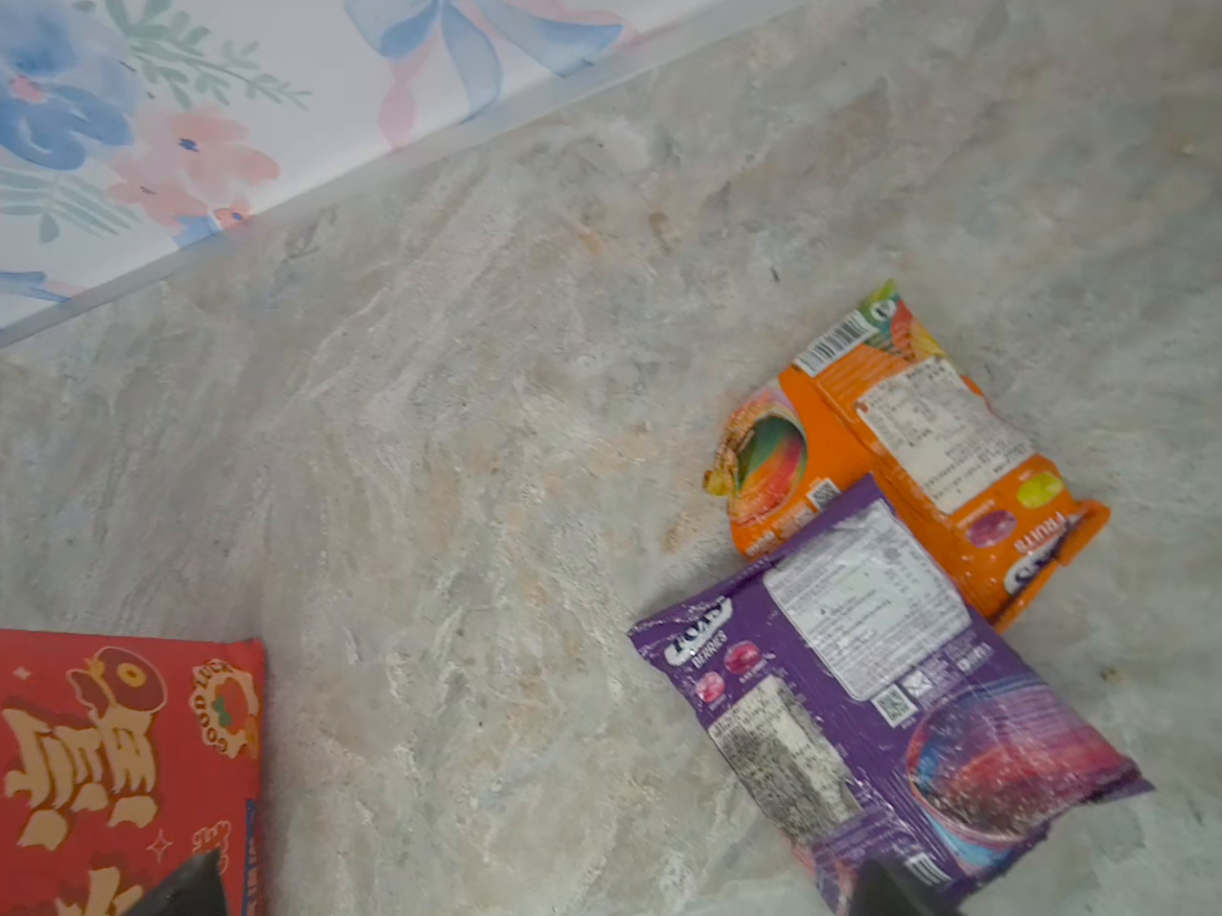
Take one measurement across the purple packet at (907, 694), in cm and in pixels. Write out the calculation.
Real size ~ 11.7 cm
Edges: (759, 806), (993, 631)
Size in the image = sqrt((993 - 759)**2 + (806 - 631)**2) = 292 px
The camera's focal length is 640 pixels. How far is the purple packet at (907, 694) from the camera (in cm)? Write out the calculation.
Distance = focal length * real size / size in the image = 640 * 11.7 / 292 = 25.6 cm
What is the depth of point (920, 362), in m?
0.289
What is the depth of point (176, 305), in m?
0.558
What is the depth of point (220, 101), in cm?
46.7
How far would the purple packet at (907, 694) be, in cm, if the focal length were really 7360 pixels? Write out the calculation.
Distance = focal length * real size / size in the image = 7360 * 11.7 / 292 = 294.9 cm
